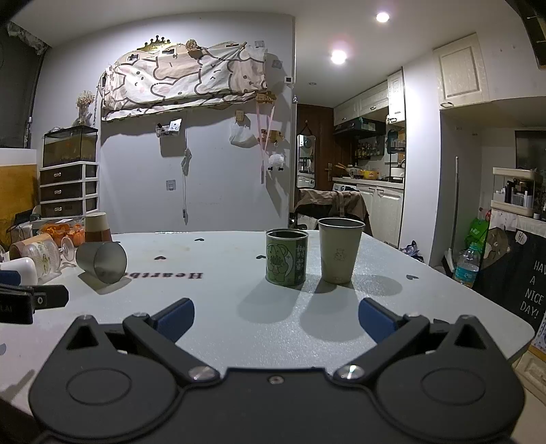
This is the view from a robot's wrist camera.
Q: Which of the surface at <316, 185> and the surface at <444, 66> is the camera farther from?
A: The surface at <316, 185>
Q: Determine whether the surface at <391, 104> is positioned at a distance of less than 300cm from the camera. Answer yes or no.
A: Yes
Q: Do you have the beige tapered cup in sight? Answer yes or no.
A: Yes
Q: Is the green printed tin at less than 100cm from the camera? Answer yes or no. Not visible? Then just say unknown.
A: Yes
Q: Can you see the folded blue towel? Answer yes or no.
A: No
